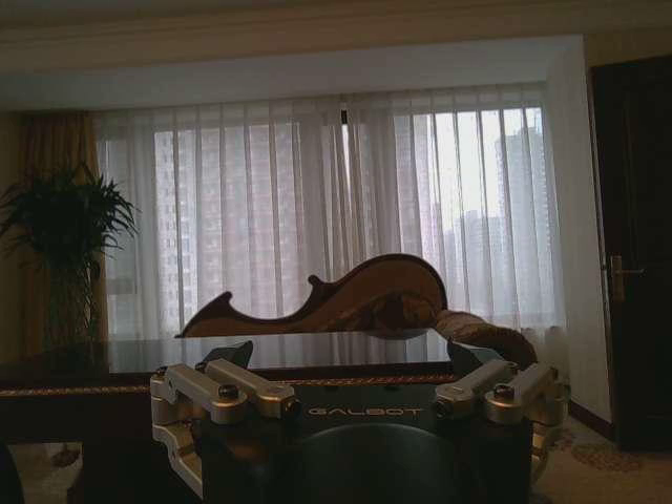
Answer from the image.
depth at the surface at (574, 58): 8 feet.
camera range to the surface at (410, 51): 8 feet.
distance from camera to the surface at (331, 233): 10 feet.
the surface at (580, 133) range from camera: 7 feet.
